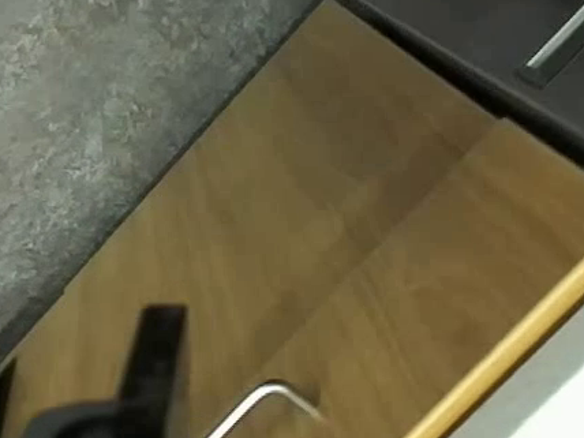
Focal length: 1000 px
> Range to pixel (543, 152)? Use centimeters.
Somewhere near 49.3 cm.
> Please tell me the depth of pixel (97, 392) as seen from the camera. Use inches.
I'd estimate 33.6 in.
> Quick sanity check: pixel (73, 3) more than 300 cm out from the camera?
No.
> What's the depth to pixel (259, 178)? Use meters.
It's roughly 0.867 m from the lens.
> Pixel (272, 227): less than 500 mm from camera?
No.
